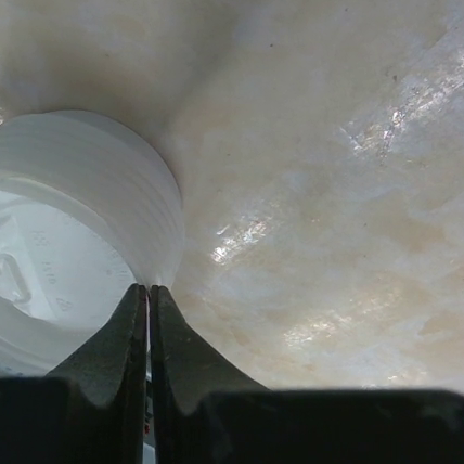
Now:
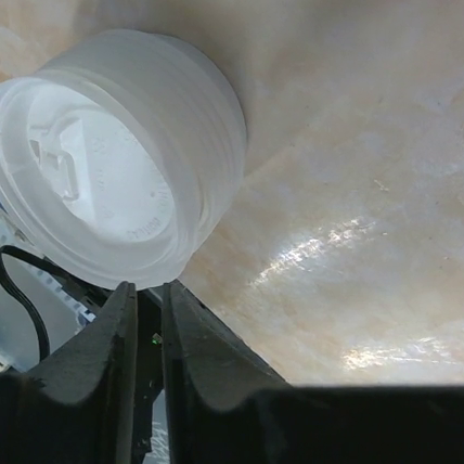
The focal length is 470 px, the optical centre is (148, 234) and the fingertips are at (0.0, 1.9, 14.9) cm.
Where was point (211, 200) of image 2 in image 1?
[161, 264]
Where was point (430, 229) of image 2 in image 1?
[363, 248]
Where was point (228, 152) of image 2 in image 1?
[164, 212]
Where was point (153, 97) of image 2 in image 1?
[77, 179]
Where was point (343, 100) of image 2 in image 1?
[262, 144]
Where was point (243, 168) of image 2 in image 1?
[183, 224]
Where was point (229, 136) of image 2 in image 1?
[161, 196]
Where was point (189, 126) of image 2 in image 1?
[120, 201]
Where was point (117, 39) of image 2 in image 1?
[26, 129]
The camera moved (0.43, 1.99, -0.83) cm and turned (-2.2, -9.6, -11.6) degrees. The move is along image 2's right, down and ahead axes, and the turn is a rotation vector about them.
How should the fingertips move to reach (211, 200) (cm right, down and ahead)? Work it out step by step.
Match in image 1: (161, 264)
Lens distortion: small
Corrected for the turn = (161, 264) rotated by (2.2, 9.6, 11.6) degrees = (236, 256)
Shift in y = 256 - 200 = 56 px
Pixels from centre = 256 - 234 = 22 px
Depth = (focal length × move down - pixels from centre × move ahead) / shift = (470 × 1.99 - 22 × (-0.83)) / 56 = (935.3 - (-18.26)) / 56 = 953.56 / 56 = 17.0 cm
Right of the camera = (x - centre x) × depth / focal length = (211 - 148) × 17.0 / 470 = 2.3 cm
Down from the camera = (y - centre y) × depth / focal length = (200 - 234) × 17.0 / 470 = -1.2 cm
Offset = (right, down, depth) - fingertips = (2.3, -1.2, 17.0) - (0.0, 1.9, 14.9) = (2.3, -3.1, 2.1) cm
If I closed now, would that point be between the fingertips? no
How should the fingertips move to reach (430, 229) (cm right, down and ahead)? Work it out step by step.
Match in image 1: (363, 248)
Lens distortion: small
Corrected for the turn = (363, 248) rotated by (2.2, 9.6, 11.6) degrees = (460, 286)
Shift in y = 286 - 229 = 57 px
Pixels from centre = 286 - 234 = 52 px
Depth = (focal length × move down - pixels from centre × move ahead) / shift = (470 × 1.99 - 52 × (-0.83)) / 57 = (935.3 - (-43.16)) / 57 = 978.46 / 57 = 17.2 cm
Right of the camera = (x - centre x) × depth / focal length = (430 - 148) × 17.2 / 470 = 10.3 cm
Down from the camera = (y - centre y) × depth / focal length = (229 - 234) × 17.2 / 470 = -0.2 cm
Offset = (right, down, depth) - fingertips = (10.3, -0.2, 17.2) - (0.0, 1.9, 14.9) = (10.3, -2.1, 2.3) cm
If I closed now, would that point be between the fingertips? no
